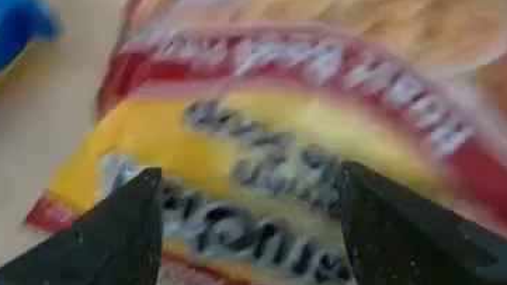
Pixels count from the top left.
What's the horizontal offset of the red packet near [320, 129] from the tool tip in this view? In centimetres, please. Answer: Right: 1.7cm
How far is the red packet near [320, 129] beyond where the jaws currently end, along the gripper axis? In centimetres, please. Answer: 0.7cm
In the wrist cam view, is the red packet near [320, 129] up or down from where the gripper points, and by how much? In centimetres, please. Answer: Up: 1.4cm
